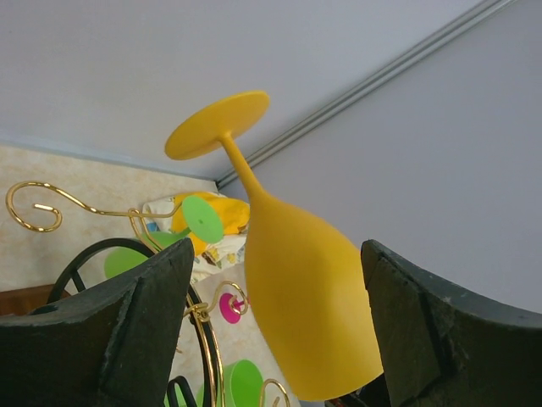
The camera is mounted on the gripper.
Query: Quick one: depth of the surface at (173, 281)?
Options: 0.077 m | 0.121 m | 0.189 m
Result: 0.121 m
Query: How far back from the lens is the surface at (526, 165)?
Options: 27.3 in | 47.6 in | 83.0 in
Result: 27.3 in
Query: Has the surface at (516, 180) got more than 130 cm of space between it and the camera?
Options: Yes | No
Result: No
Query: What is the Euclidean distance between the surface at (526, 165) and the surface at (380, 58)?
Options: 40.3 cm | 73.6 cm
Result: 40.3 cm
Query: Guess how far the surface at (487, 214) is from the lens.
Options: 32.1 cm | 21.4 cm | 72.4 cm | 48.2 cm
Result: 72.4 cm
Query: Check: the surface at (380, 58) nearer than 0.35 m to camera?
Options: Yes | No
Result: No
